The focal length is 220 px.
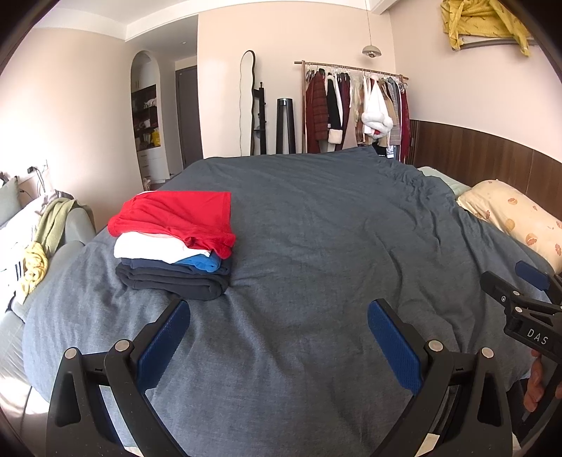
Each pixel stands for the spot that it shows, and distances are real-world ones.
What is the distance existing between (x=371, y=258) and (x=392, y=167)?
3.359 ft

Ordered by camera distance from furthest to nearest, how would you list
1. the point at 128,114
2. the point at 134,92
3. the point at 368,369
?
the point at 134,92
the point at 128,114
the point at 368,369

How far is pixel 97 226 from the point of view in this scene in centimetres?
170.7

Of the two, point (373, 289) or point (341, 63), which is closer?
point (373, 289)

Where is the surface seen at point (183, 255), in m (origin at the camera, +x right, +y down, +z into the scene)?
(-0.169, 0.028, 0.359)

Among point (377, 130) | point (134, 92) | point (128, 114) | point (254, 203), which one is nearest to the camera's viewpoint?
point (254, 203)

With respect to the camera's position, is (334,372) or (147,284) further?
(147,284)

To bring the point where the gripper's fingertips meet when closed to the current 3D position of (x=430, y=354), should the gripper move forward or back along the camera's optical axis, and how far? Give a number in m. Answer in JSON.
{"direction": "back", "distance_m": 0.075}

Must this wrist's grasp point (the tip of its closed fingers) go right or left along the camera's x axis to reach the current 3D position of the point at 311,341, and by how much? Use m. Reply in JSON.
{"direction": "right", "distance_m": 0.047}

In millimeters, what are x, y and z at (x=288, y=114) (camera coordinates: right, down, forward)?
(88, -1168, 1786)

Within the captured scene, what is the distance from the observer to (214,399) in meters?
0.20

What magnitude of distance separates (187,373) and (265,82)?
7.345ft

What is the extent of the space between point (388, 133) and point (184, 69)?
3.48 metres

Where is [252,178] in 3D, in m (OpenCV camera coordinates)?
(-0.137, -0.321, 1.104)

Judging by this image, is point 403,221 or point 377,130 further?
point 377,130

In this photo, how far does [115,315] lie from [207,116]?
2186mm

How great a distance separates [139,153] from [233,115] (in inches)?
95.13

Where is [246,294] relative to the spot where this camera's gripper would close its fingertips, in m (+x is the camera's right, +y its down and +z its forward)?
(-0.062, 0.071, 0.268)

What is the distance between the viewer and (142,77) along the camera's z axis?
228.8 centimetres

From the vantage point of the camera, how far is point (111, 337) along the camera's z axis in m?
0.28

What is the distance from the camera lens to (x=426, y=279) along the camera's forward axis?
40.7 cm

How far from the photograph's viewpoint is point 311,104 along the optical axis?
1547 mm

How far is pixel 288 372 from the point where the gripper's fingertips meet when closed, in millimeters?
174

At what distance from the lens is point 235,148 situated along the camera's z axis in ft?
6.74

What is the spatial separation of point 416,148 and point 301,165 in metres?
1.18

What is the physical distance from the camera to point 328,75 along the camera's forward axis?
1379 mm

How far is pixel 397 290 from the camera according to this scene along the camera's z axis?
39.4 cm
